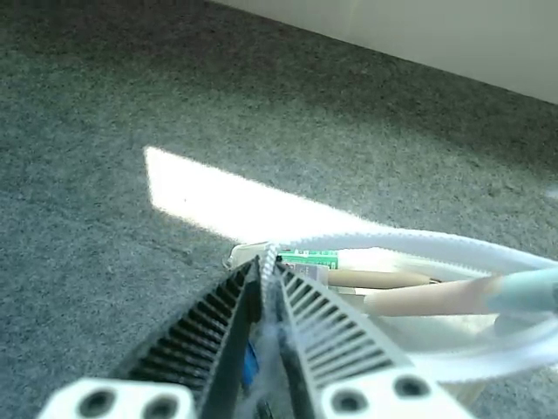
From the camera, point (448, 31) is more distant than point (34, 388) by 13.0 centimetres.
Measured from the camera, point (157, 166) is 35.3 centimetres away.
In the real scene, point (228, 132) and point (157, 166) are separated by 7.4 centimetres, point to point.
